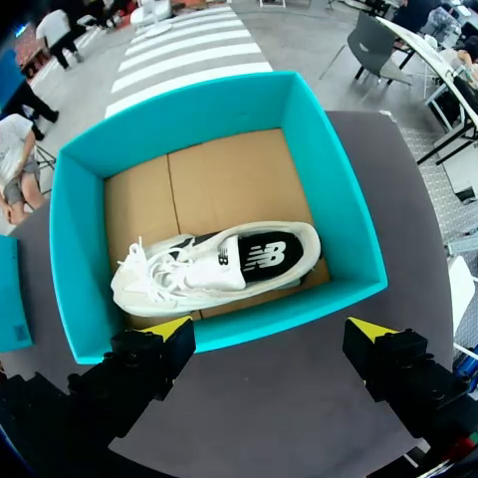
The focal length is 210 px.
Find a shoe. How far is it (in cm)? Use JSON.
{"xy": [188, 273], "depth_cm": 21.0}
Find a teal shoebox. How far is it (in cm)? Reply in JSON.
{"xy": [234, 105], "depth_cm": 25.5}
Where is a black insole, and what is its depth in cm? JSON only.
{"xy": [268, 254], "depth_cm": 27.2}
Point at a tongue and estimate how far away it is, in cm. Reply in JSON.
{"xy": [214, 271], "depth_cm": 20.3}
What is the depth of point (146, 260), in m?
0.222
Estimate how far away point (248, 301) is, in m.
0.304
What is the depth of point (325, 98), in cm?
132.8
